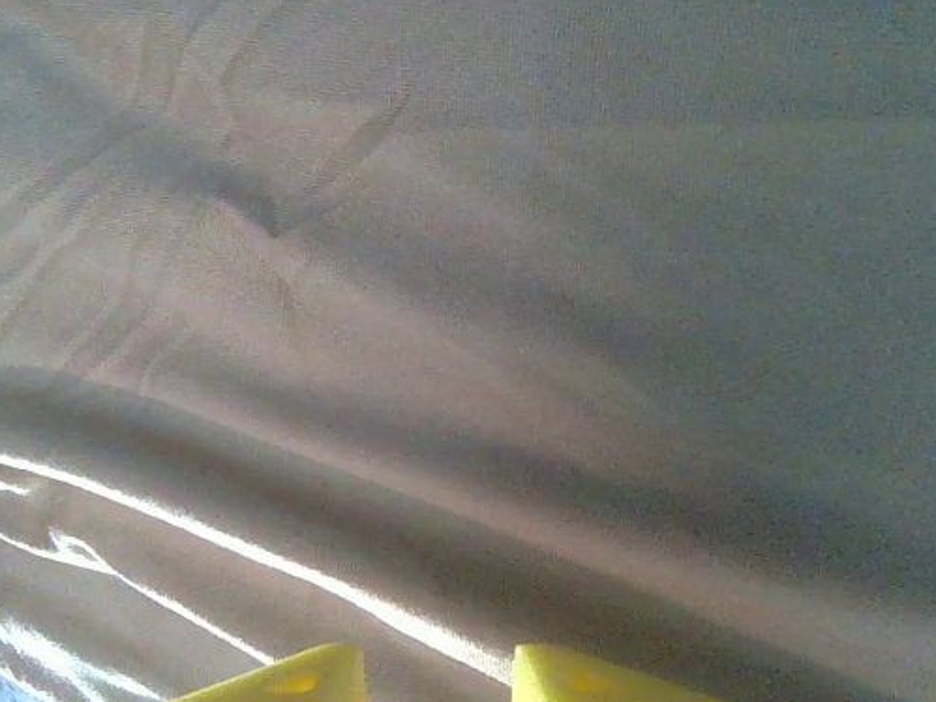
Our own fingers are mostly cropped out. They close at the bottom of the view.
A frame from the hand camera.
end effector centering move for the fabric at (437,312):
right 0.0 cm, up 3.4 cm
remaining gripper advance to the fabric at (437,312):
4.3 cm
